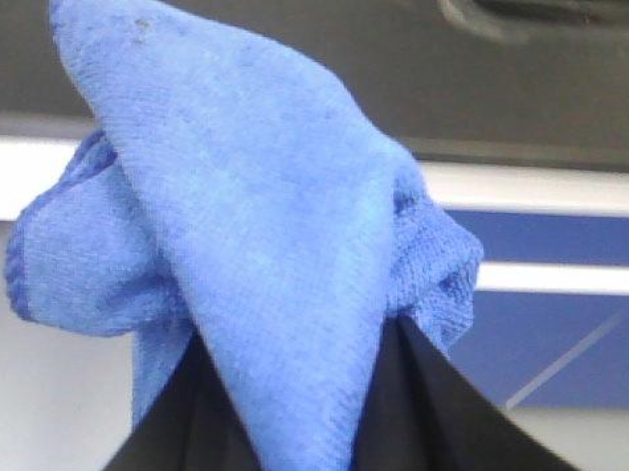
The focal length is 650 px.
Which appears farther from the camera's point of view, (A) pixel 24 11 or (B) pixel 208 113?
(A) pixel 24 11

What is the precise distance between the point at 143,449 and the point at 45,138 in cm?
38.3

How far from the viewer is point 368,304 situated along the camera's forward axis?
4.00 inches

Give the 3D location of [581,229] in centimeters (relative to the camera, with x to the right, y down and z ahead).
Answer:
(23.9, -0.6, 59.9)

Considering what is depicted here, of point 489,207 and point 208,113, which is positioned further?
point 489,207

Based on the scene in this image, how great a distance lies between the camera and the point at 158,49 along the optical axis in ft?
0.396

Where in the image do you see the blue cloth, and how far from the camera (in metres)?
(253, 253), 0.102 metres

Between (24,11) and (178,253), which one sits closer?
(178,253)

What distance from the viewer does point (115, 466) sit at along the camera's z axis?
0.256ft

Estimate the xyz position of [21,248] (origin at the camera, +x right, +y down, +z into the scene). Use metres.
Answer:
(-0.055, 0.002, 0.125)

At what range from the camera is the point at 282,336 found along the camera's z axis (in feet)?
0.309

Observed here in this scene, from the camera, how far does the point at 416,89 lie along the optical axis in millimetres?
468

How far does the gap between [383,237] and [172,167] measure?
0.120 feet

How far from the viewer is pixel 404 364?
10.4 cm

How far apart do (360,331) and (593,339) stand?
807 mm

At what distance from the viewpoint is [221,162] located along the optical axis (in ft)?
0.361

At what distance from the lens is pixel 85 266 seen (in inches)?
4.67
